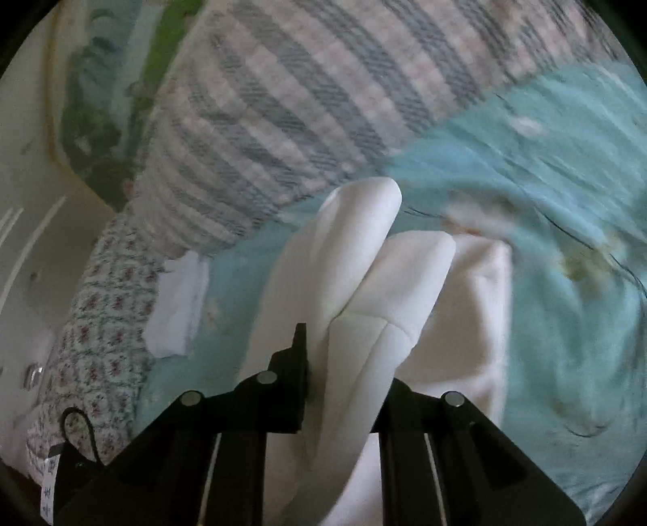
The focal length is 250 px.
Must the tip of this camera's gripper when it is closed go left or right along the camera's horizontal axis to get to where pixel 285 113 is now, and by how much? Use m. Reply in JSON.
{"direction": "left", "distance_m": 0.048}

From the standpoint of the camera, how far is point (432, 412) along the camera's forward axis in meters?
0.07

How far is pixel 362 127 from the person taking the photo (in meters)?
0.29

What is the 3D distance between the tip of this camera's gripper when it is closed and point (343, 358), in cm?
4.6

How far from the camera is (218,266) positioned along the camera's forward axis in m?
0.65

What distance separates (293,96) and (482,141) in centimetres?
23.5

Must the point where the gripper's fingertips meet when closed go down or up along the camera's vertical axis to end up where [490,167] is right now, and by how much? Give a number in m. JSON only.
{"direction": "up", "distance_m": 0.136}

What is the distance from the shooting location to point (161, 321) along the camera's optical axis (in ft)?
2.10

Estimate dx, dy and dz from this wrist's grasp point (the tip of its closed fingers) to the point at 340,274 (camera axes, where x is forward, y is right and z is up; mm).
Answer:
(-22, 8, 32)

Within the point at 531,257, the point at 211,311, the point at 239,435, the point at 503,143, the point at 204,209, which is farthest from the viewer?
the point at 211,311

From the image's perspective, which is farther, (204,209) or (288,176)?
(204,209)

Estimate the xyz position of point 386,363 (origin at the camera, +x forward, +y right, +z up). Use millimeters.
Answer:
(79, 23, -34)

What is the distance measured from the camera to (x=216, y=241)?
0.62 m

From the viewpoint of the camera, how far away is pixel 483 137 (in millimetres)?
200

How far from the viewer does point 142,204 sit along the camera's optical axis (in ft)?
2.04

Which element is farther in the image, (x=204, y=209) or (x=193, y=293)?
(x=193, y=293)

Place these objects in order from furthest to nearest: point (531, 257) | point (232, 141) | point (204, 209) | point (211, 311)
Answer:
point (211, 311) > point (204, 209) > point (232, 141) > point (531, 257)

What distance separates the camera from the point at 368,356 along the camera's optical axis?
8.1 cm

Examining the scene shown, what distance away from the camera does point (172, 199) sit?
51.0cm

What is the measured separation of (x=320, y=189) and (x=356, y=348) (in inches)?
13.59

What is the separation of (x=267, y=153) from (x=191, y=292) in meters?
0.49

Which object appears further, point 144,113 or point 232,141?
point 144,113

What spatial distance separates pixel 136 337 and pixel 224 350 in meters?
0.45

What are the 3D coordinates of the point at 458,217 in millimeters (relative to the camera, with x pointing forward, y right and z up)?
(222, 140, 48)

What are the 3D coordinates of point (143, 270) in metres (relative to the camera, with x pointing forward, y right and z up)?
(0.740, -0.648, -0.021)

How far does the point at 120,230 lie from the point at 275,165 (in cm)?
74.8

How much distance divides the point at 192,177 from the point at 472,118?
1.604 feet
